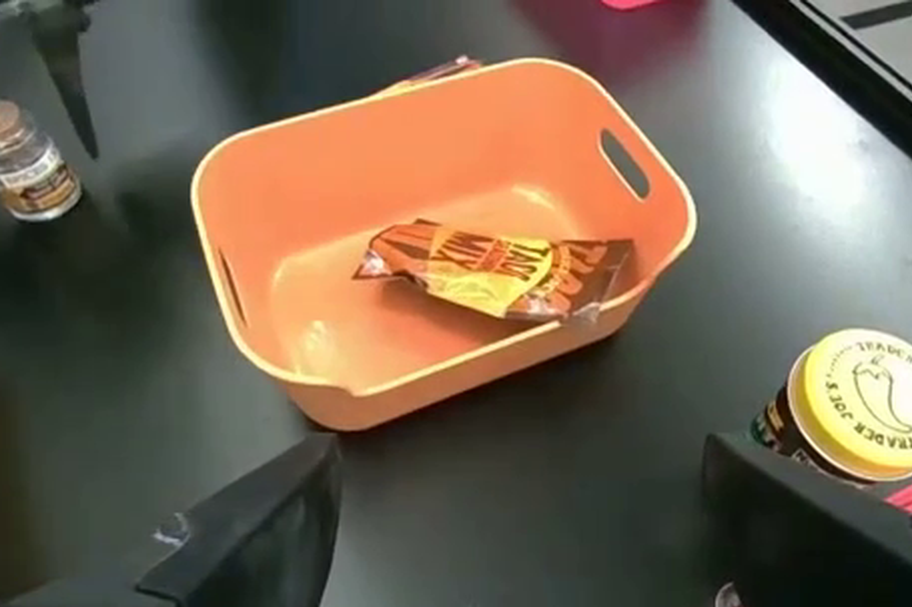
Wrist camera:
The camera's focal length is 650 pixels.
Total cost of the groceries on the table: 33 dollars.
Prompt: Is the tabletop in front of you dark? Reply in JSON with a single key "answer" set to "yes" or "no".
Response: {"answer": "yes"}

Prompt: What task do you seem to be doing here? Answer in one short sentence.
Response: I seem to be putting food items into a container on the table.

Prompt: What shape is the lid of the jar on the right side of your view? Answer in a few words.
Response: Round, like a disc

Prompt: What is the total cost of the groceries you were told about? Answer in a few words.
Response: 33 dollars

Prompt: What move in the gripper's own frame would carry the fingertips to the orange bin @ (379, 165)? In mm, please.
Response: 64 mm to the left / 28 mm up / 261 mm forward

